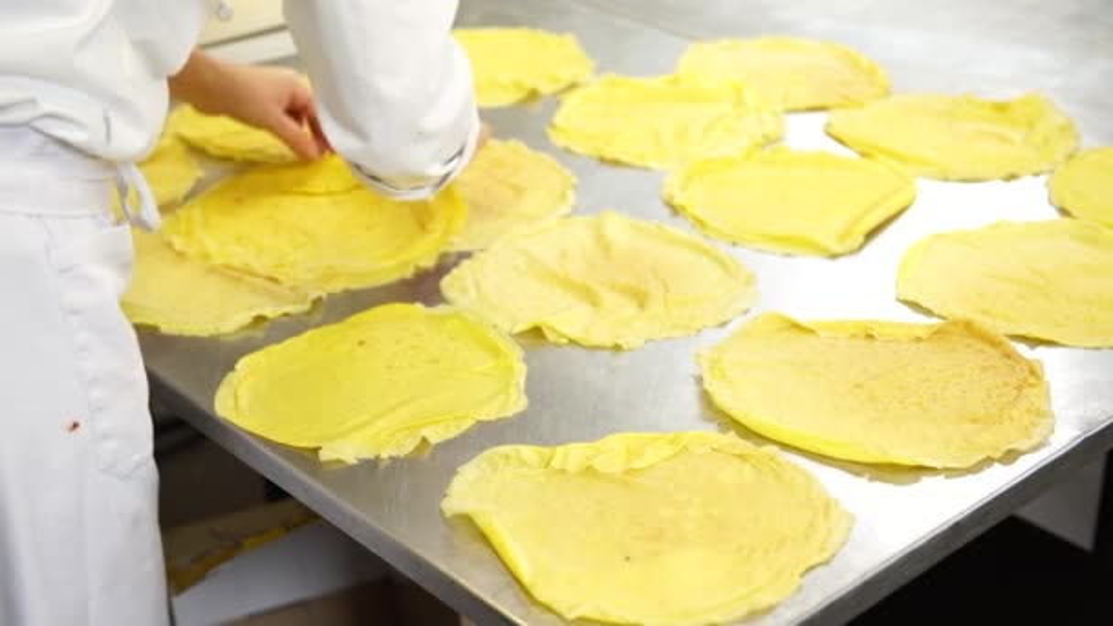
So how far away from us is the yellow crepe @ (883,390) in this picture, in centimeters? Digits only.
152.1
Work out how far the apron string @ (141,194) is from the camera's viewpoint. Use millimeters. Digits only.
1604
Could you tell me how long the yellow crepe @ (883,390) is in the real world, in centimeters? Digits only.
25.6
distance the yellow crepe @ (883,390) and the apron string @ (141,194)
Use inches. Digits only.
23.2
